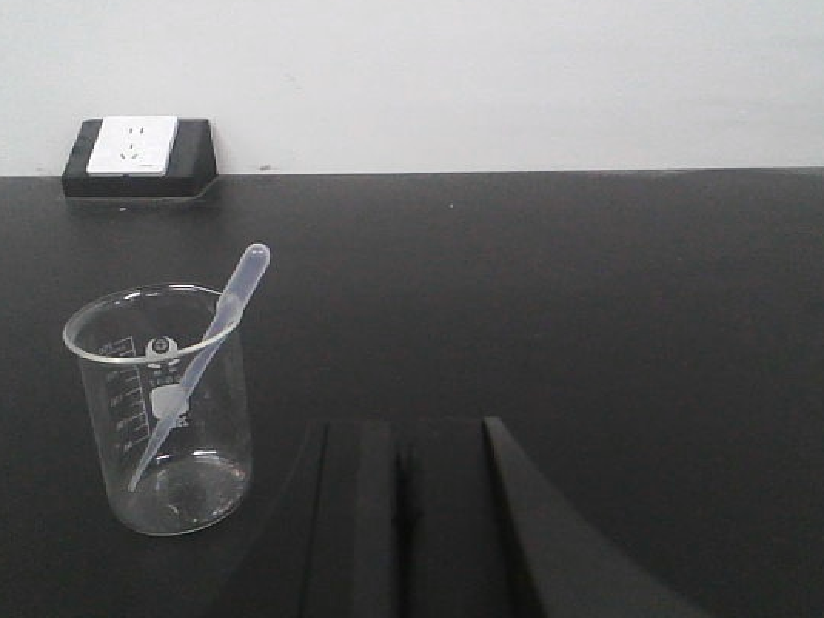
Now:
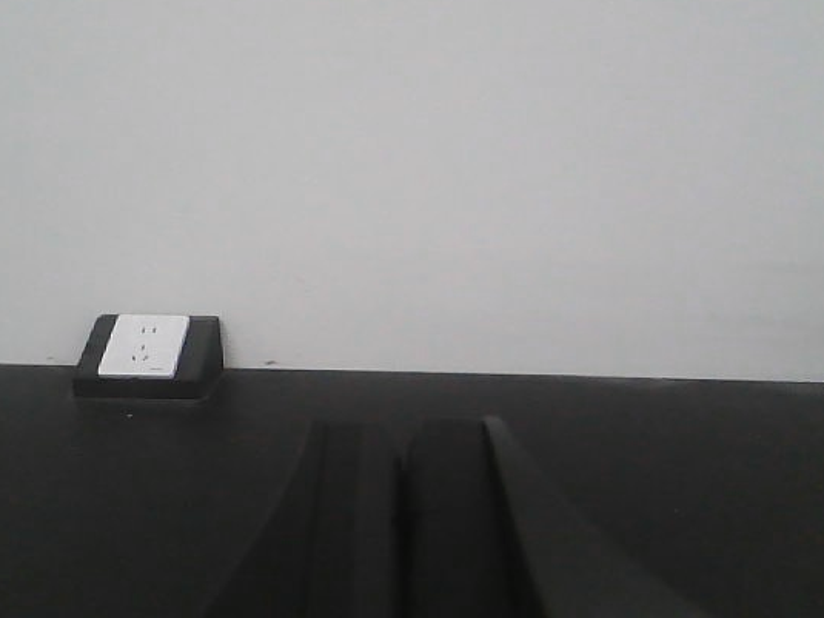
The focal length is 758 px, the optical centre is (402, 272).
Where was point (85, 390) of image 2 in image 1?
[75, 190]
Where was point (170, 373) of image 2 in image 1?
[161, 170]
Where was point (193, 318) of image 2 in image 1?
[181, 119]
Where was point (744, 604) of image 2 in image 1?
[744, 321]
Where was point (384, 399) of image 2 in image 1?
[381, 192]
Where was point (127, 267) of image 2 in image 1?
[109, 66]
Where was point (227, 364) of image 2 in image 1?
[220, 169]
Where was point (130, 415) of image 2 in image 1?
[123, 209]
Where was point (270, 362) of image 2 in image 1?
[265, 167]
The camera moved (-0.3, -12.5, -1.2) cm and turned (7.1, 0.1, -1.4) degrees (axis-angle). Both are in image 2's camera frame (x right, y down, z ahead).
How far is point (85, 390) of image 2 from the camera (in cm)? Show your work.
In image 1: (75, 190)
Lens distortion: small
With the camera's turn undone = (75, 190) rotated by (-7.1, -0.1, 1.4) degrees = (76, 276)
Disparity in y = 276 - 390 = -114 px
Pixels from centre = 276 - 272 = 4 px
Depth = (focal length * move down - pixels from centre * move ahead) / disparity = (758 * (-12.5) - 4 * (-1.2)) / (-114) = (-9475 - (-4.8)) / (-114) = -9470.2 / (-114) = 83.1 cm
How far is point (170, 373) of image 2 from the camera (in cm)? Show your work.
In image 1: (161, 170)
Lens distortion: small
With the camera's turn undone = (161, 170) rotated by (-7.1, -0.1, 1.4) degrees = (163, 259)
Disparity in y = 259 - 373 = -114 px
Pixels from centre = 259 - 272 = -13 px
Depth = (focal length * move down - pixels from centre * move ahead) / disparity = (758 * (-12.5) - (-13) * (-1.2)) / (-114) = (-9475 - 15.6) / (-114) = -9490.6 / (-114) = 83.3 cm
